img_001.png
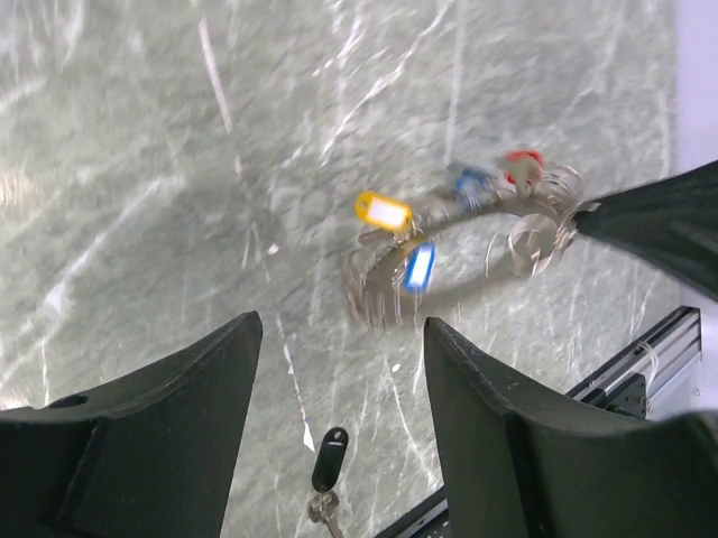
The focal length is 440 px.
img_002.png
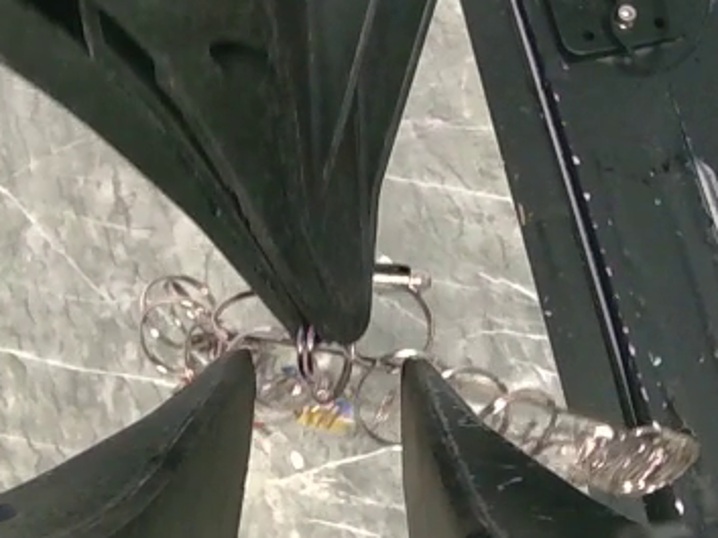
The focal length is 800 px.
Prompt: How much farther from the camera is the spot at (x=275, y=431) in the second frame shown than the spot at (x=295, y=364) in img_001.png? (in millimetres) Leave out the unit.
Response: 78

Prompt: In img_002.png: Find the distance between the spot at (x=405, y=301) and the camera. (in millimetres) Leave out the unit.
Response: 402

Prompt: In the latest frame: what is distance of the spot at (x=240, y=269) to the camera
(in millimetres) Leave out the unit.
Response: 141

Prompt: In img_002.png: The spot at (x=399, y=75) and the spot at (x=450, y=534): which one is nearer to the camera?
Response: spot at (x=450, y=534)

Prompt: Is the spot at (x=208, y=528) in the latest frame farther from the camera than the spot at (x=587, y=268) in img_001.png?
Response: no

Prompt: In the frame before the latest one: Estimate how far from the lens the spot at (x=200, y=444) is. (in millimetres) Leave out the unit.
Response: 96

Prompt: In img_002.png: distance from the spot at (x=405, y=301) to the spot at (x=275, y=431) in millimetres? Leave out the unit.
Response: 91

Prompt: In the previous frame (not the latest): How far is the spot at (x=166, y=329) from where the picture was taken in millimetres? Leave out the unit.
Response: 256

